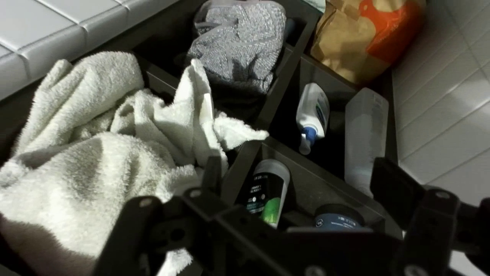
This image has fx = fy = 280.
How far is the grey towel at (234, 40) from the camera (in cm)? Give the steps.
Actual span ≈ 15.6 cm
Opposite edges: (197, 33), (280, 50)
Span in pixels = sqrt((280 - 197)^2 + (50 - 33)^2) = 85 px
Depth = focal length * actual span / span in pixels = 280 * 15.6 / 85 = 51.4 cm
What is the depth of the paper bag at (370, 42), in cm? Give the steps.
Actual span ≈ 21.3 cm
Opposite edges: (313, 42), (410, 42)
Span in pixels = 410 - 313 = 97 px
Depth = focal length * actual span / span in pixels = 280 * 21.3 / 97 = 61.5 cm
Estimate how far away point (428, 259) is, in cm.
7.3
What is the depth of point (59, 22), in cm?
29.7
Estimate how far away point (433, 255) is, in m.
0.075
